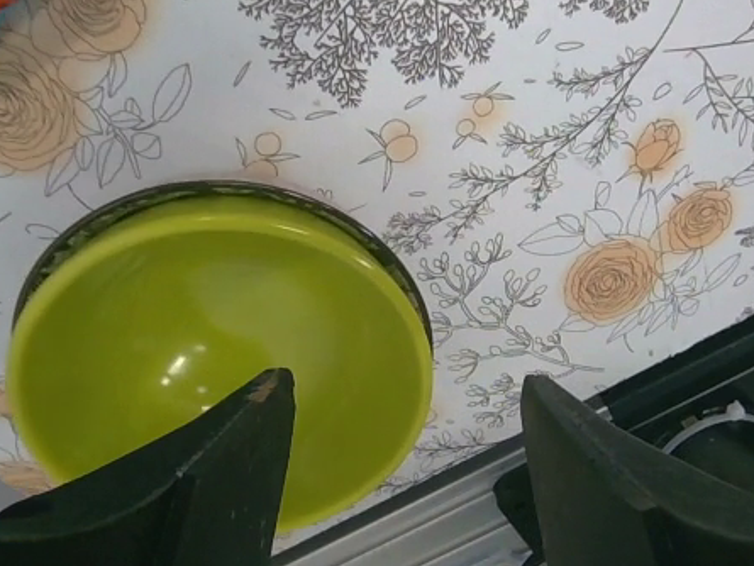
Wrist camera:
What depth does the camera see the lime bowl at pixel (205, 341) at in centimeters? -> 21.5 cm.
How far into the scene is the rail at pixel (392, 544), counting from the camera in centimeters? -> 34.4 cm.
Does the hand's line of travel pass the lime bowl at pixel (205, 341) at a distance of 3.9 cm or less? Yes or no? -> No.
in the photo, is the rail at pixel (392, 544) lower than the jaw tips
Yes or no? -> Yes.
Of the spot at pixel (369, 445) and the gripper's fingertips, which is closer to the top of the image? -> The gripper's fingertips.
